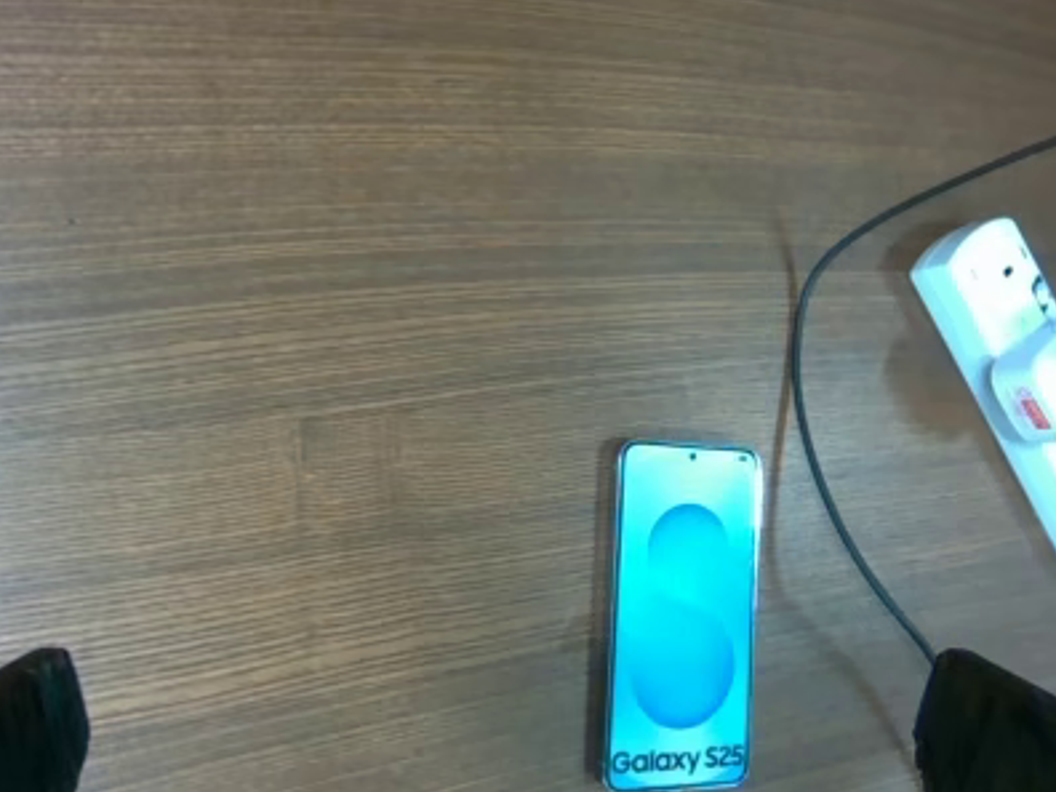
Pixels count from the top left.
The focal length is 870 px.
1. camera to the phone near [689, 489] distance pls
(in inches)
14.6 in
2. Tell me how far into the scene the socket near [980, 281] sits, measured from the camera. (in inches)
16.6 in
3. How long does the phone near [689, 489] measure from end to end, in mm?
143 mm
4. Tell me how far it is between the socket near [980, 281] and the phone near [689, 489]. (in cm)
18.8 cm
